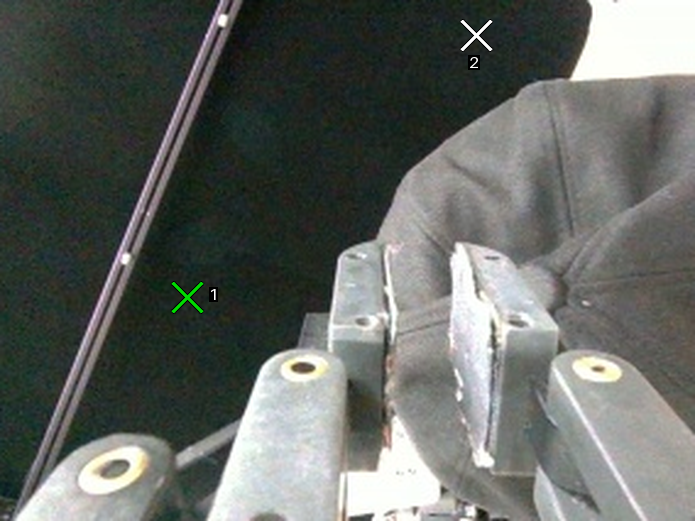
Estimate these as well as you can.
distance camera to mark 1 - 1194 mm
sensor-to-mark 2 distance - 1209 mm
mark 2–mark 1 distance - 887 mm
